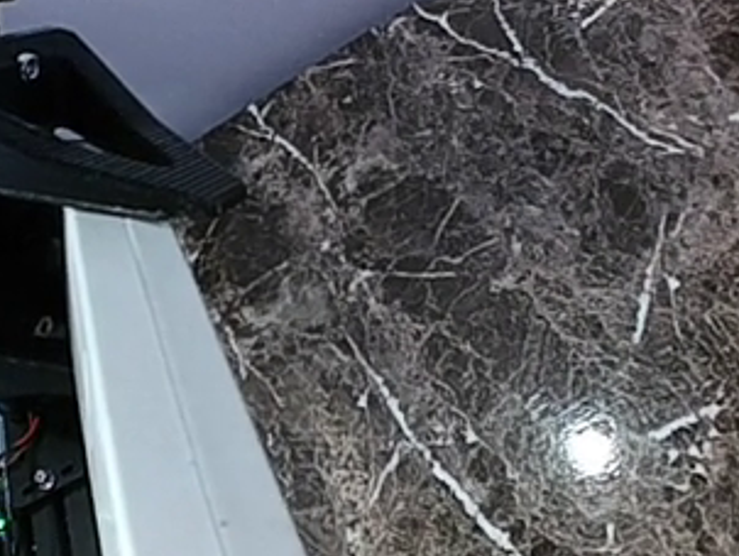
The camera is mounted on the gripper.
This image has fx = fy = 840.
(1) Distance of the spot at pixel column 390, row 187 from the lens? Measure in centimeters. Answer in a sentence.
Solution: The spot at pixel column 390, row 187 lies at roughly 56.9 cm from the camera.
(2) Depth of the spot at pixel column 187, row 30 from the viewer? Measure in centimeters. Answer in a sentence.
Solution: The camera sees the spot at pixel column 187, row 30 at a depth of 64.9 cm.
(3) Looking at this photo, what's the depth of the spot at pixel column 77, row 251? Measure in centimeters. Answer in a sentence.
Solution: The spot at pixel column 77, row 251 is at a depth of 13.7 cm.
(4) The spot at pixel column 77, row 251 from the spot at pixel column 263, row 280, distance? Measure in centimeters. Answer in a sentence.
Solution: The real-world distance between the spot at pixel column 77, row 251 and the spot at pixel column 263, row 280 is approximately 43.1 cm.
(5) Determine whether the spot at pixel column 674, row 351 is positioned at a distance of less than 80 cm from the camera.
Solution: yes
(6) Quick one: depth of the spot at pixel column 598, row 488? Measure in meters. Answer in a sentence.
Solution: The distance from the camera to the spot at pixel column 598, row 488 is 0.402 m.
